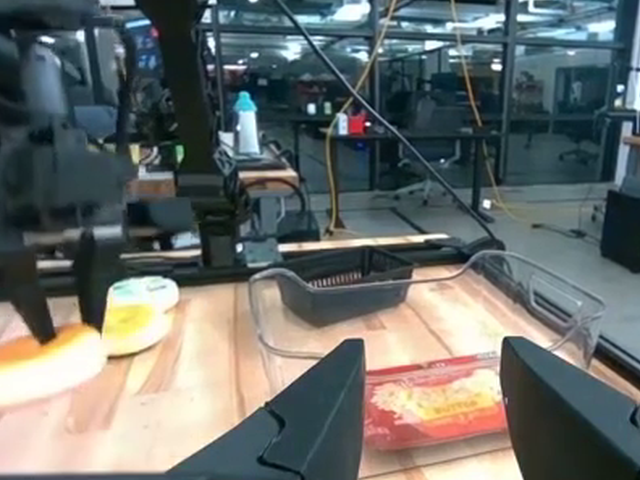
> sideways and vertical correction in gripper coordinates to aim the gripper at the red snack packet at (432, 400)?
Shift 1.7cm to the right and 17.9cm down.
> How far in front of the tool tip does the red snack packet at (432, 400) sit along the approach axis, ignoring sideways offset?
25.8cm from the fingertips.
